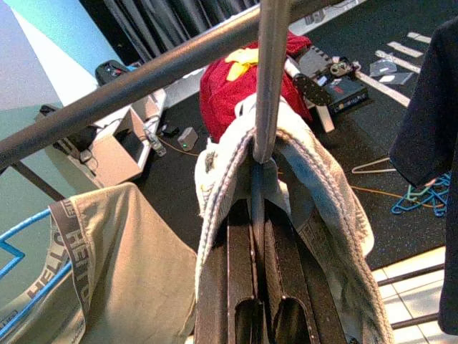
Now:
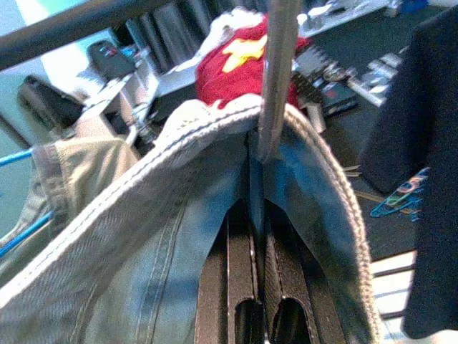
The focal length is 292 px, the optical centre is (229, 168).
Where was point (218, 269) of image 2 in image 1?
on the gripper
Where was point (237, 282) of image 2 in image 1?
on the gripper
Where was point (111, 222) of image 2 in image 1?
on the gripper
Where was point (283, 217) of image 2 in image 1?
on the gripper
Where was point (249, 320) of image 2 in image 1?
on the gripper
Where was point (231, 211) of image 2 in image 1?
on the gripper
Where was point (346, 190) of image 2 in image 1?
on the gripper
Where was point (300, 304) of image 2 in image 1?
on the gripper
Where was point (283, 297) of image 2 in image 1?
on the gripper
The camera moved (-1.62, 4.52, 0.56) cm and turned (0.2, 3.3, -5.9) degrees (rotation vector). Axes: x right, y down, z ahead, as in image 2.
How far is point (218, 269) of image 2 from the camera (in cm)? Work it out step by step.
Match in image 1: it moves with the camera, so can't triangulate
Estimated depth ≈ 7.2 cm
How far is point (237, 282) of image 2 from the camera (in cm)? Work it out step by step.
Match in image 1: it moves with the camera, so can't triangulate
Estimated depth ≈ 6.8 cm
